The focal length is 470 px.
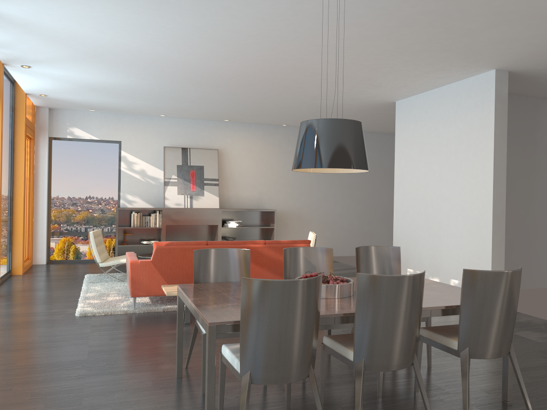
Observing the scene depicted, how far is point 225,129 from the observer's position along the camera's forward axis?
10854mm

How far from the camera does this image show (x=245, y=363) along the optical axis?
2553 millimetres

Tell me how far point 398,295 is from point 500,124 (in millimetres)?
4462

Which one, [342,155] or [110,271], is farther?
[110,271]

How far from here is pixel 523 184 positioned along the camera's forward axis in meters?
7.73

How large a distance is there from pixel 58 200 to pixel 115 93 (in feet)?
9.89

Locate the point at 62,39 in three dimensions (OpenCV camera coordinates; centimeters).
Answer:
(-238, -182, 535)

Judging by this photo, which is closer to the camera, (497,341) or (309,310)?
(309,310)

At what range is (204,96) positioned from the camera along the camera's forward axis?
8219 millimetres

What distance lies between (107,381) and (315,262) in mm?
1932

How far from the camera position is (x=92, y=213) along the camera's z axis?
999 cm

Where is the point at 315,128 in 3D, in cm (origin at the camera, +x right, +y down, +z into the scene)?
(29, -50, 327)

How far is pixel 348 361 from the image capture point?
9.45 ft

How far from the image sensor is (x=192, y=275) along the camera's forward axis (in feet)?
19.1

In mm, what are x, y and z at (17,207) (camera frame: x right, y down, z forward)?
(-4410, 113, 8156)

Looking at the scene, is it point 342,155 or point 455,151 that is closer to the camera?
point 342,155

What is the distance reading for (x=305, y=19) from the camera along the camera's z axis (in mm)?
4616

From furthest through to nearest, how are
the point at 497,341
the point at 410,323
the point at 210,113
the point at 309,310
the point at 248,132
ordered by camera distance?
the point at 248,132 → the point at 210,113 → the point at 497,341 → the point at 410,323 → the point at 309,310

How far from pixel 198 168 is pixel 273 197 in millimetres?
1944

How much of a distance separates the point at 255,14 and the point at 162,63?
2148 millimetres

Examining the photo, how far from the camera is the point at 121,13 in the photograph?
454 cm

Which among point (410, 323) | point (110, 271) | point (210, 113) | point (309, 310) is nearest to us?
point (309, 310)

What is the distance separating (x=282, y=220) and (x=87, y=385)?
8098mm
